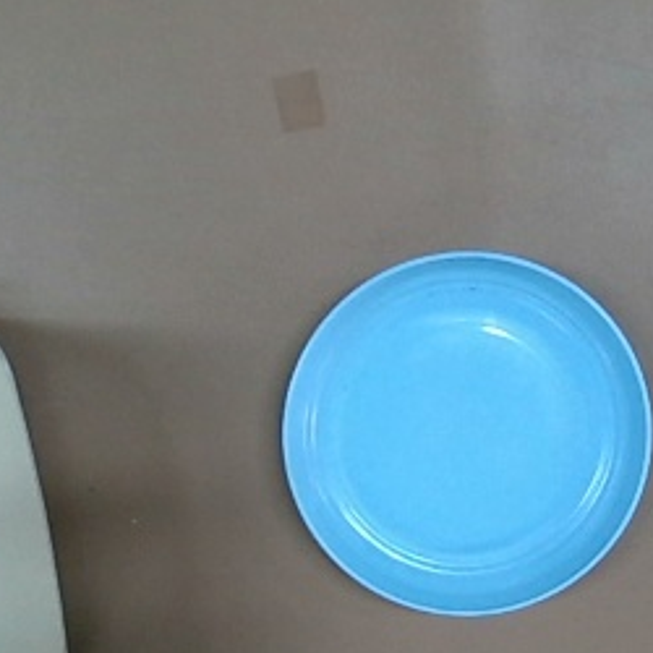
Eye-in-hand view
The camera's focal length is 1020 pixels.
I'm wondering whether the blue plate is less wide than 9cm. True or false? False.
